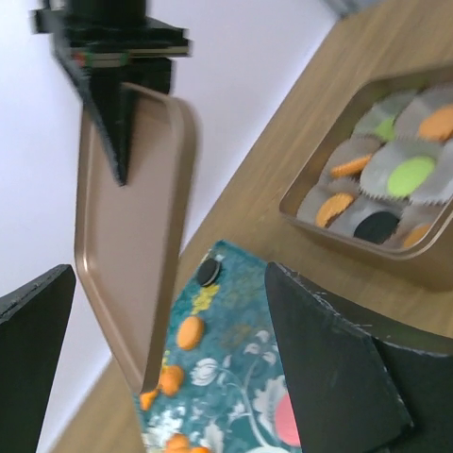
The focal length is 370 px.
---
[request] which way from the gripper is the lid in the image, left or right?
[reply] left
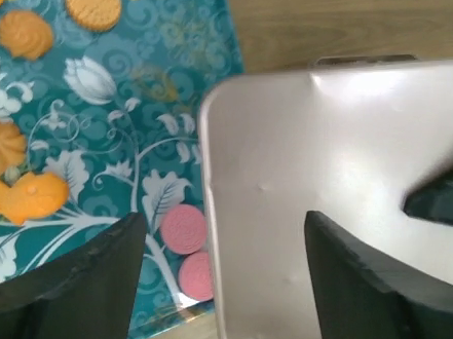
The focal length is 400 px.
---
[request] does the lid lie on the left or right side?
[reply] right
